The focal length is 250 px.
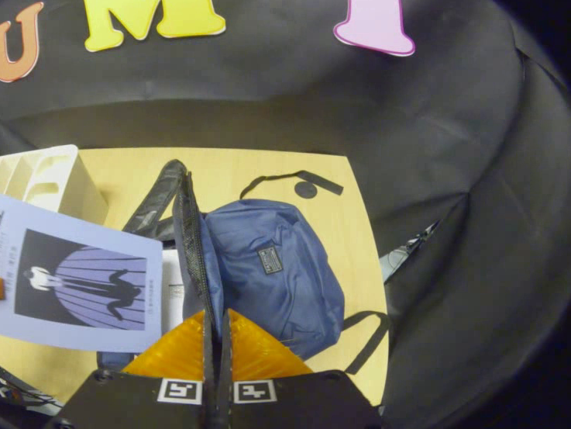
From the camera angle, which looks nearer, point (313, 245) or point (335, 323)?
point (335, 323)

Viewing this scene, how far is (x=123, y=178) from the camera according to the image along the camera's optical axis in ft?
1.706

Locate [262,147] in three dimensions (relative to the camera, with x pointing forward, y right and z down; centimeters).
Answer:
(63.5, -5.6, -19.9)

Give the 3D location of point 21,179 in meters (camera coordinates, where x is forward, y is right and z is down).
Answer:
(0.291, -0.545, -0.082)

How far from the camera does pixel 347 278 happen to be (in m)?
0.455

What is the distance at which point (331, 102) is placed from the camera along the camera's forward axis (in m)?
0.495

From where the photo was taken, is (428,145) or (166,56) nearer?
(166,56)

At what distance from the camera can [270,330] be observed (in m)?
0.333

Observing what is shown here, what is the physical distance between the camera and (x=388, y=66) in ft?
1.281

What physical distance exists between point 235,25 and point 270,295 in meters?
0.556

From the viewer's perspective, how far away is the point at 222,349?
0.310ft

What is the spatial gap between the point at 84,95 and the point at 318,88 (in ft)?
1.937

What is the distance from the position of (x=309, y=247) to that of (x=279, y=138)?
339 mm

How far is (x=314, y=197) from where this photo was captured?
1.858 feet

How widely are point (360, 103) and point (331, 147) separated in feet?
0.569

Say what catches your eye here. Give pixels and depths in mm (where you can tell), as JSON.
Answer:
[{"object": "wooden table", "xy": [346, 178], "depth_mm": 623}, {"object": "blue schoolbag", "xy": [274, 270], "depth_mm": 387}, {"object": "white book", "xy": [167, 293]}]

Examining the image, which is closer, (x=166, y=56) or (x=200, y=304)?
(x=200, y=304)

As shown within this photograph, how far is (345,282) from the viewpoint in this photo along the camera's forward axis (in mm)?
449
